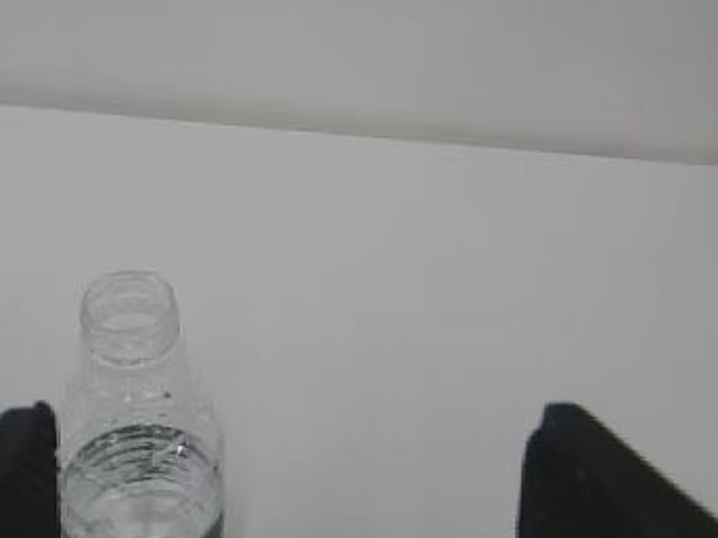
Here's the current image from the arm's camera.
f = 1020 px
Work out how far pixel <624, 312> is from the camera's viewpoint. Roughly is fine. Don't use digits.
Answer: fifty-six centimetres
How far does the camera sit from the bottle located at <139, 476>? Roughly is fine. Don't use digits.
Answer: thirty-three centimetres
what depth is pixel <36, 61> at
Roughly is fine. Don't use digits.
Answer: sixty-six centimetres
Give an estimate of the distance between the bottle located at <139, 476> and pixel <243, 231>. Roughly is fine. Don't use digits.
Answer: twenty-seven centimetres
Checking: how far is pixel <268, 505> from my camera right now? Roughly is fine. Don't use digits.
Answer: forty-five centimetres
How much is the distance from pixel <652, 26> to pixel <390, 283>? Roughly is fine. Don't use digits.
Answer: twenty-two centimetres
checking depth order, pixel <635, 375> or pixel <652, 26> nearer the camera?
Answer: pixel <635, 375>
